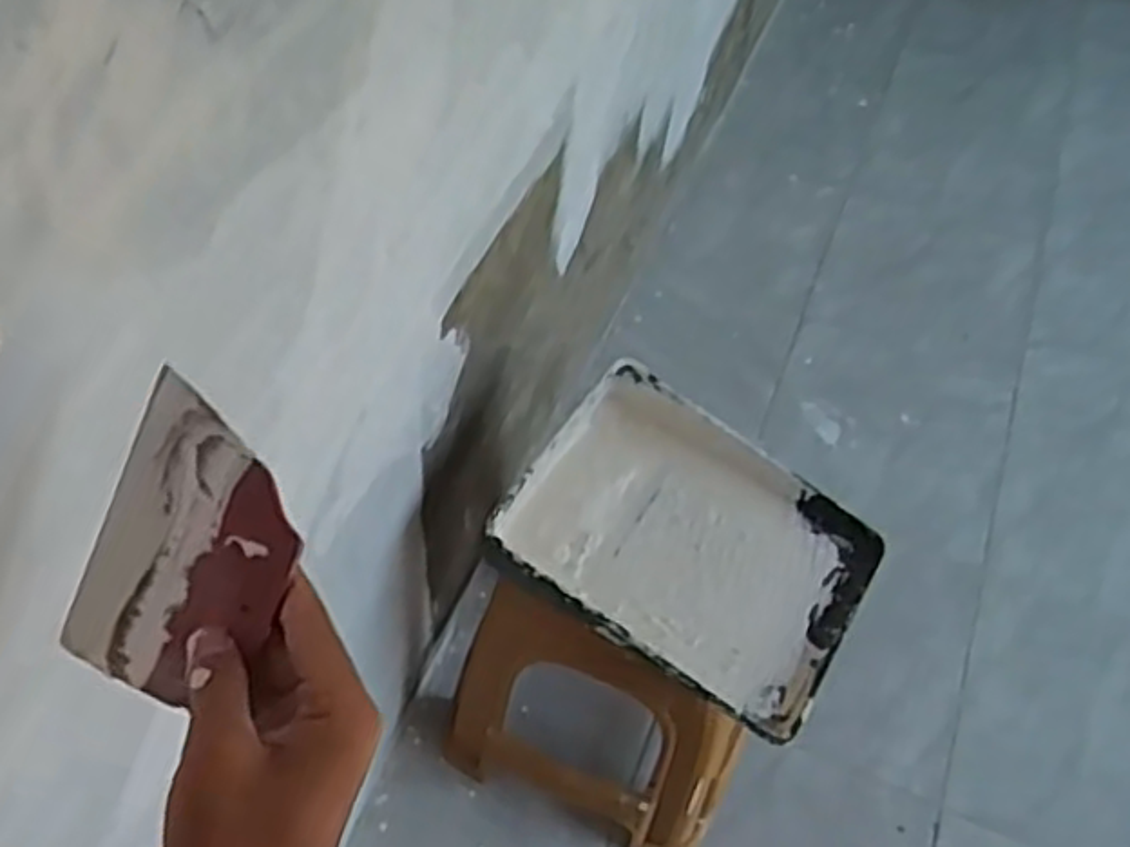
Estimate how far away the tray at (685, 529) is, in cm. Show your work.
Opposite edges: (545, 446), (842, 643)
Actual span across the line of sight ≈ 36.6 cm
Span in pixels = √((842 - 545)² + (643 - 446)²) = 356 px
Focal length ≈ 1060 px
Distance = focal length · actual span / span in pixels = 1060 · 36.6 / 356 = 109.0 cm
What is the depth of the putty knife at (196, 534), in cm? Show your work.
Opposite edges: (214, 408), (111, 678)
Actual span across the line of sight ≈ 11.4 cm
Span in pixels = √((214 - 111)² + (678 - 408)²) = 289 px
Distance = focal length · actual span / span in pixels = 1060 · 11.4 / 289 = 41.8 cm
